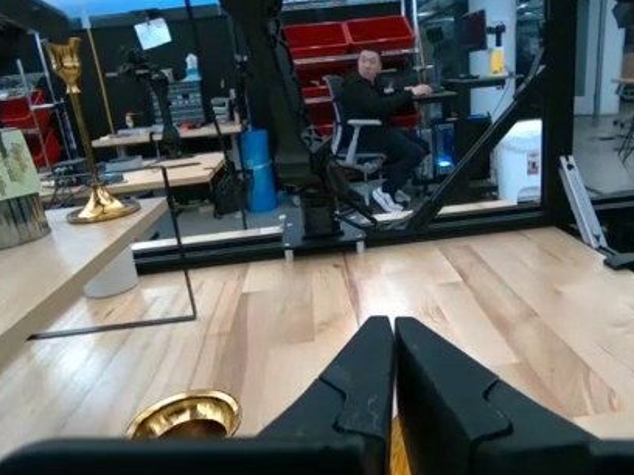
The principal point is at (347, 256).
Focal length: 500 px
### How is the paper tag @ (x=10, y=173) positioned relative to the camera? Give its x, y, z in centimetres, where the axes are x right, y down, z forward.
(-26.8, -6.6, 39.5)

